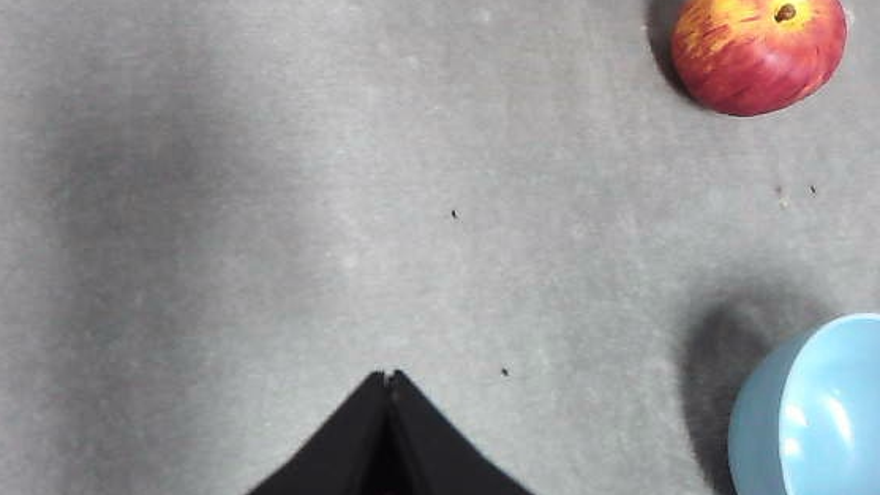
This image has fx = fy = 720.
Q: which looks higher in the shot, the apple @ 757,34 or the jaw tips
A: the apple @ 757,34
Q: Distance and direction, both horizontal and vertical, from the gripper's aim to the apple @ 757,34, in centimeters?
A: right by 17.1, then up by 4.7
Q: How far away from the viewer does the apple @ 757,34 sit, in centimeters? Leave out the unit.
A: 33.4
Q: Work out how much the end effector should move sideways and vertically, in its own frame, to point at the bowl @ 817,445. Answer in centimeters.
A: right by 20.3, then down by 13.5
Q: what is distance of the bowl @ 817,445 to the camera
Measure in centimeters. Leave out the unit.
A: 34.0
